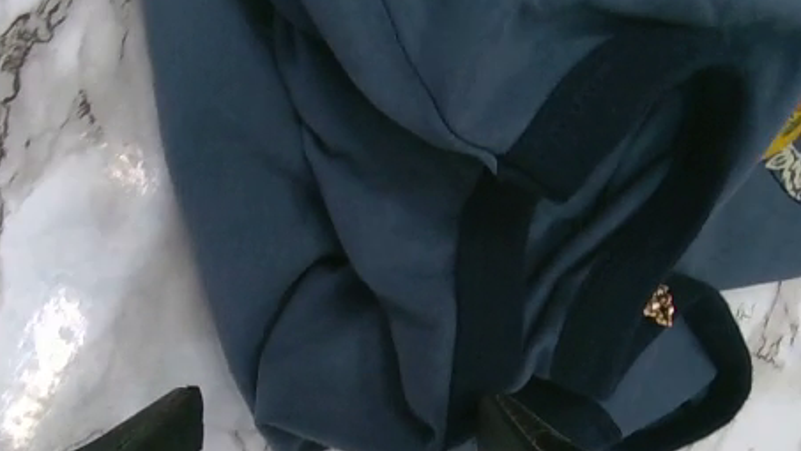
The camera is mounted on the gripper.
Is the gripper going to be short of the garment located at (471, 115) even after moving 0.06 m in the direction it points? -> no
Verify: TCP axis passes within 0.03 m of the garment located at (471, 115). -> no
